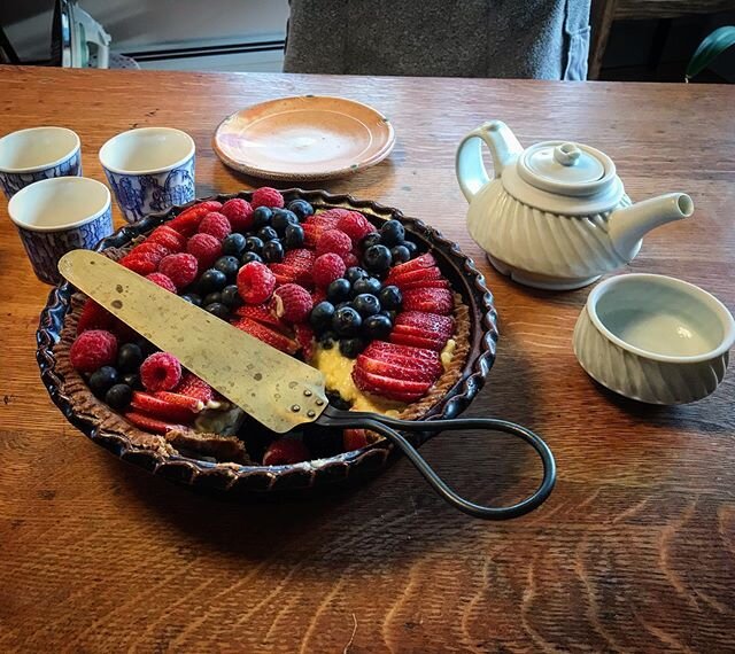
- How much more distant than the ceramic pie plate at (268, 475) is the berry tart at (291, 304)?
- 9 cm
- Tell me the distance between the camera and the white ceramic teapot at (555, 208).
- 68 cm
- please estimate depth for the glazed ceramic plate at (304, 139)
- 91 cm
